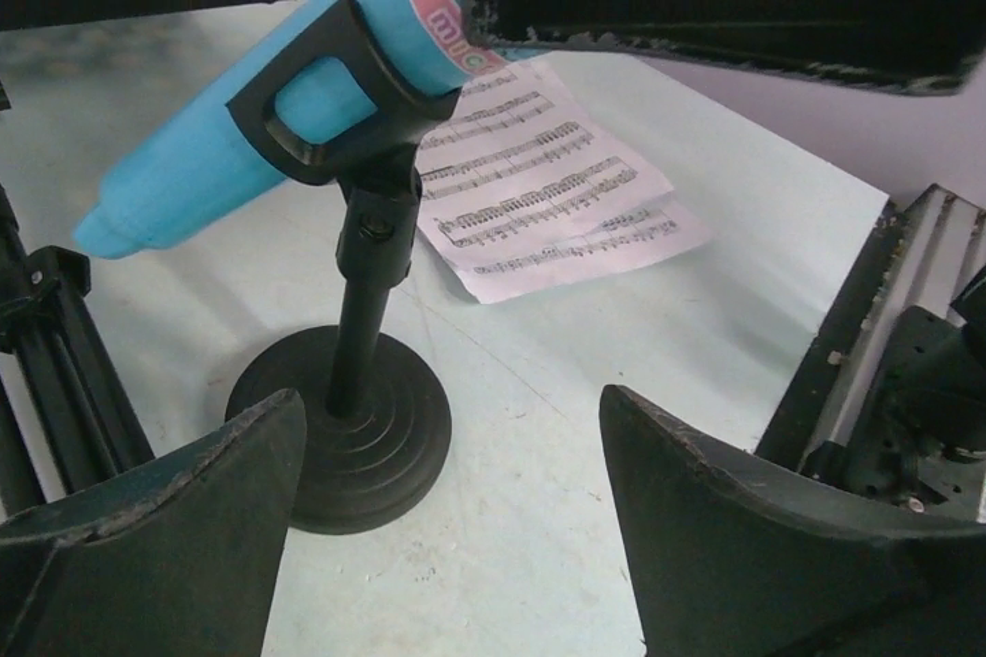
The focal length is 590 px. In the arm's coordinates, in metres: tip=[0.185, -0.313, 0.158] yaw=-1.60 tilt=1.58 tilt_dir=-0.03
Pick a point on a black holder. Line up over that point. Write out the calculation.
Black holder: at (395, 441)
Where the gripper would land: (394, 579)
Offset right in the image ≈ -0.005 m
Offset up in the image ≈ 0.059 m
Image right, in the arm's axes = (cos(yaw), sin(yaw)) = (cos(-1.60), sin(-1.60)) = (-0.029, -1.000)
Image up, in the arm's axes = (-sin(yaw), cos(yaw)) = (1.000, -0.029)
Move = offset right · image right + offset up · image up = -0.005 · (-0.029, -1.000) + 0.059 · (1.000, -0.029) = (0.059, 0.003) m
Target = tip + move = (0.185, -0.313) + (0.059, 0.003) = (0.244, -0.310) m
Distance to move = √(0.059² + 0.003²) = 0.059 m
Already lined up (within 0.02 m)? 0.059 ≥ 0.02, so no
